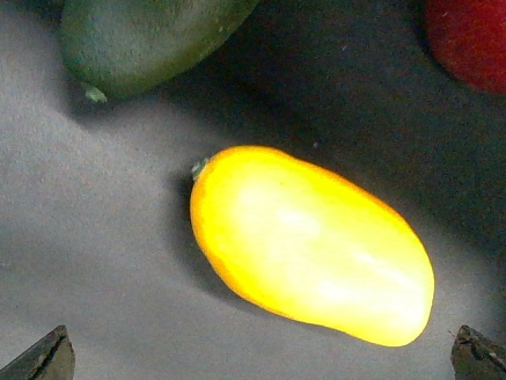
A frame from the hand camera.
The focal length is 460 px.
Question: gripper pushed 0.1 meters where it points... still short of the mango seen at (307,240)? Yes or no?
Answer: no

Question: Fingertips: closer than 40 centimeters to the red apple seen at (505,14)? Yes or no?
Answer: yes

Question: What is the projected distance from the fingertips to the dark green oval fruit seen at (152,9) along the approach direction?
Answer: 3.2 inches

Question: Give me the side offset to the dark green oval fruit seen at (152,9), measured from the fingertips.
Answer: 1.1 inches to the left

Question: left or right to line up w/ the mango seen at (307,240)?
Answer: right

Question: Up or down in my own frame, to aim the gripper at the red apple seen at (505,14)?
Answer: up

